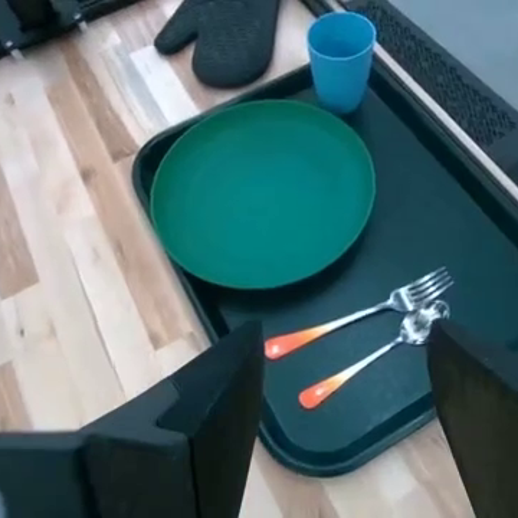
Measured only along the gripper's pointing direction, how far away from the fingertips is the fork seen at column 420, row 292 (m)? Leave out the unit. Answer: 0.353
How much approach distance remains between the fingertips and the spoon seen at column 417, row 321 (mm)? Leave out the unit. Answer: 329
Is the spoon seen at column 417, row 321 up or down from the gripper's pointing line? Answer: down
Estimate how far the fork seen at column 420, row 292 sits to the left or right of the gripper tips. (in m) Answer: right 0.117
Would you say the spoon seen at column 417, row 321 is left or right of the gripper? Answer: right
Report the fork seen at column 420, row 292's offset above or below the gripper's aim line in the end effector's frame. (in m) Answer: down 0.149
